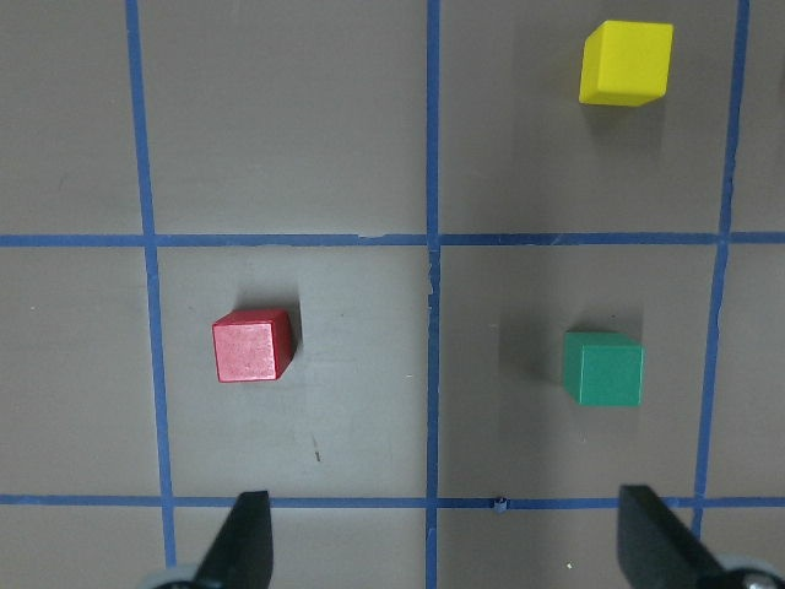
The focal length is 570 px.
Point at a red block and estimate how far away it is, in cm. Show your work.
Location: (252, 340)
Edge pixels: (214, 347), (290, 343)
Size in pixels = sqrt((290 - 214)^2 + (347 - 343)^2) = 76 px
Real size: about 6.3 cm
Depth = focal length * real size / size in pixels = 570 * 6.3 / 76 = 47.2 cm
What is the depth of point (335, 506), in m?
0.52
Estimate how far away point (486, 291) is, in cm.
48.3
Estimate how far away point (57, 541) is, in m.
0.54
